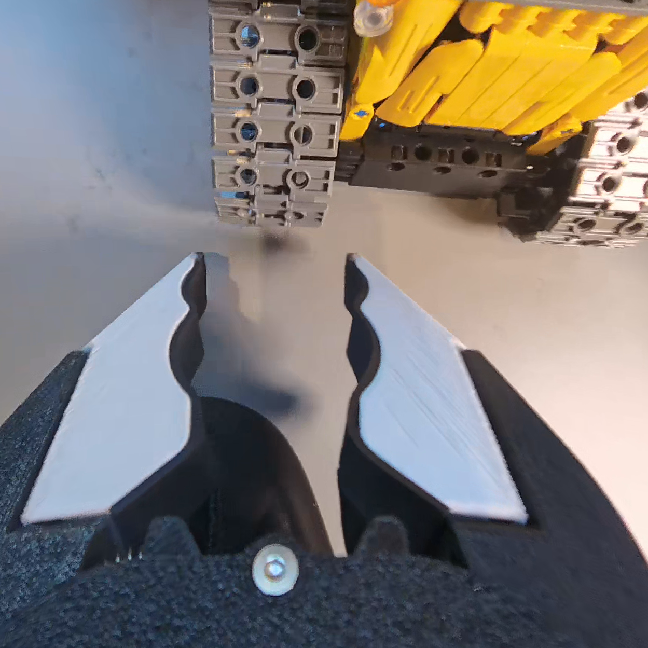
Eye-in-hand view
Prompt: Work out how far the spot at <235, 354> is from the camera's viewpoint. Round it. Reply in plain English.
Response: From the lens, the spot at <235, 354> is about 16 cm away.

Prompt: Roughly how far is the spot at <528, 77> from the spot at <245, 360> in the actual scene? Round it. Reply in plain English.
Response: A straight line from the spot at <528, 77> to the spot at <245, 360> would be 13 cm long.

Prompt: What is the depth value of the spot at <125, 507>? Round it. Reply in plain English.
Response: From the lens, the spot at <125, 507> is about 6 cm away.

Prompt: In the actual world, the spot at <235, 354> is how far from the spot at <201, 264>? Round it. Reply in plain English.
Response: The distance separating the spot at <235, 354> and the spot at <201, 264> is roughly 5 cm.

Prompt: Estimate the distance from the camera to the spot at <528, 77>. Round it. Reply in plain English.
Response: The distance between the lens and the spot at <528, 77> is 10 cm.

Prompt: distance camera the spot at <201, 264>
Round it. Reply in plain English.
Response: The spot at <201, 264> has a depth from the camera of 13 cm.

